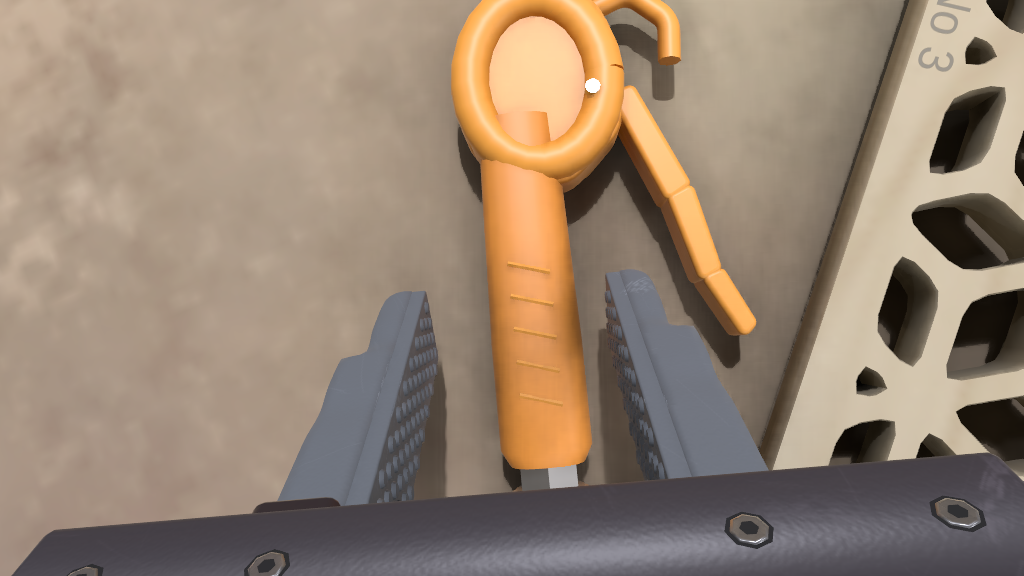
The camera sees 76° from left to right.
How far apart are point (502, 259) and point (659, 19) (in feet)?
0.251

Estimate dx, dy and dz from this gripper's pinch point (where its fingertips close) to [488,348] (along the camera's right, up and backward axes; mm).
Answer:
(-8, -10, -19)

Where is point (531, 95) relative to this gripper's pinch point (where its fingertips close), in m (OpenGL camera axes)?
(0.003, 0.056, -0.005)

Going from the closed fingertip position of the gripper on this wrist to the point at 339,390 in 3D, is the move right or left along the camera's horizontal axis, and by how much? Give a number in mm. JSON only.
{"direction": "left", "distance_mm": 34}

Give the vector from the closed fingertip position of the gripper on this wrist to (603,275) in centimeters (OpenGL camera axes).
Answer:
(2.4, 1.1, -1.9)

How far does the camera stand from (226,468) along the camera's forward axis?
0.606 ft

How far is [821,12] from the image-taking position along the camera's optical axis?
0.605ft

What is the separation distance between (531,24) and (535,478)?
0.377 ft

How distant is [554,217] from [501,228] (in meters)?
0.013

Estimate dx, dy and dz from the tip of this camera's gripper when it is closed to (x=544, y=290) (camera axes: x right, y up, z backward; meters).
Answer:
(0.006, 0.006, 0.003)

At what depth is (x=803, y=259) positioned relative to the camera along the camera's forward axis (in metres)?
0.179

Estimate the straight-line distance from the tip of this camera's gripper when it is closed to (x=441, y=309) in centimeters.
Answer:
3.0

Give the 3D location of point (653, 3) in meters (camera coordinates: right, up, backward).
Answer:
(0.037, 0.075, -0.173)

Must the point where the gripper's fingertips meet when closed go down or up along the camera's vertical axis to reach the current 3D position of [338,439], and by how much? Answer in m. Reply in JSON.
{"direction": "down", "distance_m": 0.018}

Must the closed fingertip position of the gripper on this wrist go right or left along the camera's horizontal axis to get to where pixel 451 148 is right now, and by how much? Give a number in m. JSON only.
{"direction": "left", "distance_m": 0.019}

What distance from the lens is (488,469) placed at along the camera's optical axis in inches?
7.10

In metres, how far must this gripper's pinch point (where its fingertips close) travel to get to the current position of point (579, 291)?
0.026

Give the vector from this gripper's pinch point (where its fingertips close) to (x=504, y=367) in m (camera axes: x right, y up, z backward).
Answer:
(-0.004, -0.012, 0.003)

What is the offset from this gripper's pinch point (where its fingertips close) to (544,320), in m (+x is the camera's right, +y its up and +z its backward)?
(0.006, -0.001, 0.004)

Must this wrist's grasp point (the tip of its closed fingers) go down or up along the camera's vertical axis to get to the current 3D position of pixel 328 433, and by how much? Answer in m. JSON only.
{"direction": "down", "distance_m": 0.017}
